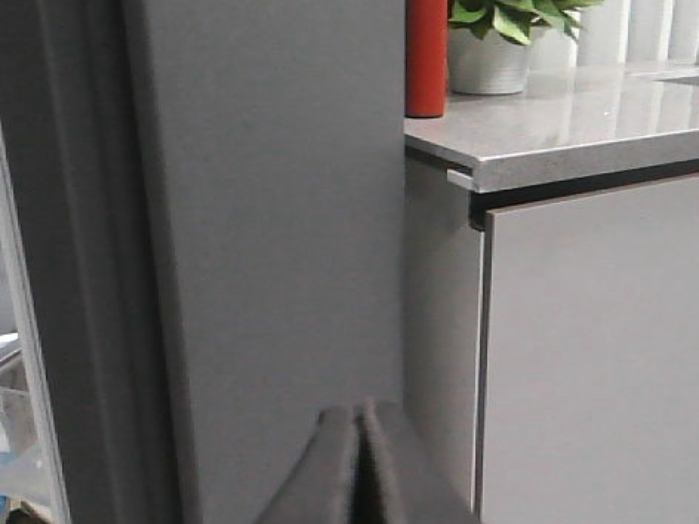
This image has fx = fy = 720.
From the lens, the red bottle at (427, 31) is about 40.4 inches away.
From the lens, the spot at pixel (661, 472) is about 51.6 inches away.
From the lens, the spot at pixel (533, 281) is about 39.4 inches away.
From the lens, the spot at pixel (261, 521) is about 3.1 inches away.
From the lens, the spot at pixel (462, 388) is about 41.0 inches away.
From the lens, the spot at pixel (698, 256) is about 45.5 inches away.
